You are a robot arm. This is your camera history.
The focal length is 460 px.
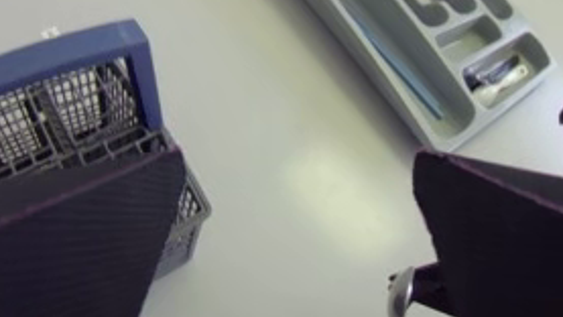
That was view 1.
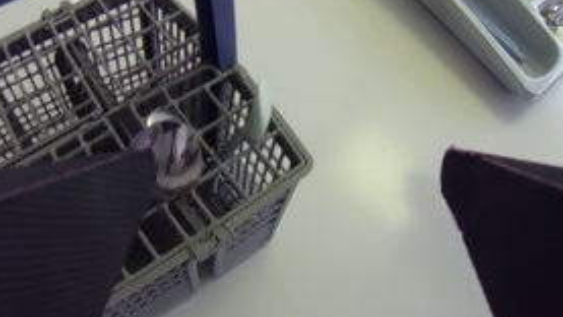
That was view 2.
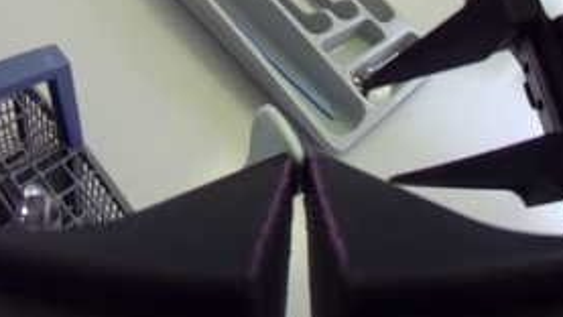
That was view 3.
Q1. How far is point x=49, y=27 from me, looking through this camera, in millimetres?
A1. 467 mm

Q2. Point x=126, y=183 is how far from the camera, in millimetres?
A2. 417 mm

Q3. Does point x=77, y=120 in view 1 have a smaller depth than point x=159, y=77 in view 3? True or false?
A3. true

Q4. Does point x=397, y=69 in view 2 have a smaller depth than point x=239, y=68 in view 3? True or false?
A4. true

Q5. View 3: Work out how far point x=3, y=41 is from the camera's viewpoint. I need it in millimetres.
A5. 432 mm

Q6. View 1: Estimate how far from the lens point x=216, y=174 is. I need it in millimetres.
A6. 405 mm

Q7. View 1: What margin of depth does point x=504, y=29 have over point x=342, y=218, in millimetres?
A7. 123 mm

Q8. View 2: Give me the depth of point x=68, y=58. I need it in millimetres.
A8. 208 mm

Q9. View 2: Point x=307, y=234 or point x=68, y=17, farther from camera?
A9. point x=307, y=234

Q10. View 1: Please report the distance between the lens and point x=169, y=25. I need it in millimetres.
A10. 466 mm

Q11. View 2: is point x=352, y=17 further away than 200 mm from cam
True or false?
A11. true

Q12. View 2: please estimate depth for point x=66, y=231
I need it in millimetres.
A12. 76 mm

